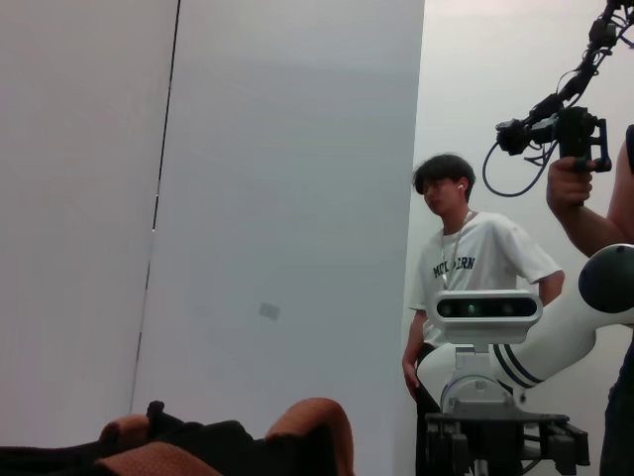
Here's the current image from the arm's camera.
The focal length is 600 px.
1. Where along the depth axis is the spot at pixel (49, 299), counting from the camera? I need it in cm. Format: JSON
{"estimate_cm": 70.7}
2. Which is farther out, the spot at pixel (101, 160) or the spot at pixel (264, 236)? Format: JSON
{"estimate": "spot at pixel (264, 236)"}
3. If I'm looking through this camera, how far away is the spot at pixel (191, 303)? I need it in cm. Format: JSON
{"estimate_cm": 94.8}
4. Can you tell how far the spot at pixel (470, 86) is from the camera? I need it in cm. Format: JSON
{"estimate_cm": 227.3}
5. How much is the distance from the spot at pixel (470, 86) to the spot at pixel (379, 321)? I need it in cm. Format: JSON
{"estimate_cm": 157.9}
